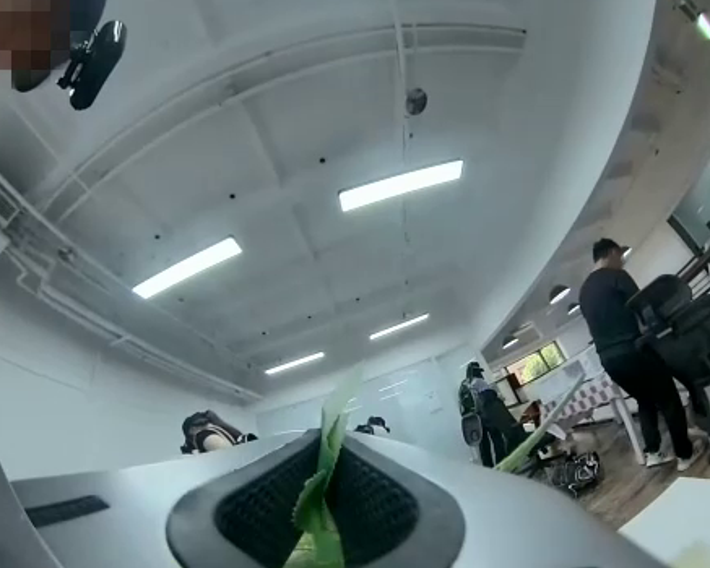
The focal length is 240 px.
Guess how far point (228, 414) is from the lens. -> approx. 4.28 m
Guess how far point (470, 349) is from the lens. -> approx. 5.29 m
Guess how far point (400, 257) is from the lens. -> approx. 4.39 m
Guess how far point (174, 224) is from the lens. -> approx. 2.42 m
